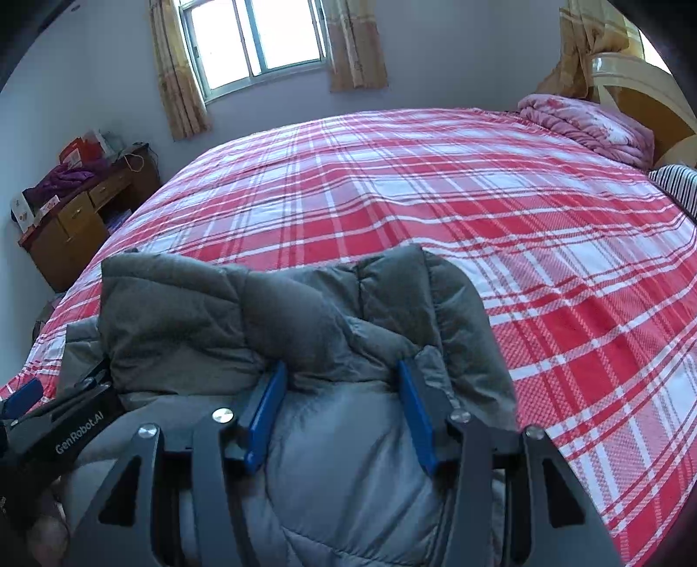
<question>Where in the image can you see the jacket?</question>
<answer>[196, 305]</answer>
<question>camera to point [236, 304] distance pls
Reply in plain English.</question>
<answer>Estimated at 4.3 inches.</answer>
